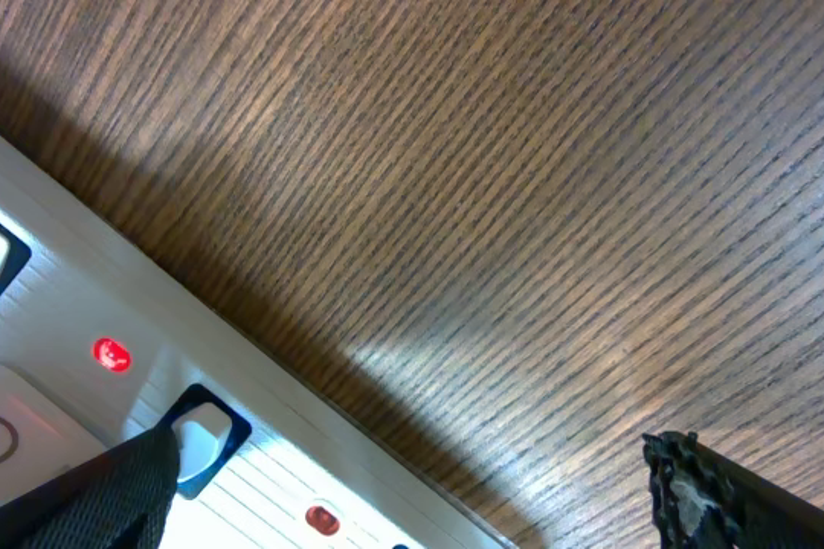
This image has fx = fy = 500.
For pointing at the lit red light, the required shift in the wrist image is up.
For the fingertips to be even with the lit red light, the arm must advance 9 mm.
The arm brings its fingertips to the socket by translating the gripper 68 mm left, 8 mm up and 6 mm forward.
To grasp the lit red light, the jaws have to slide left.
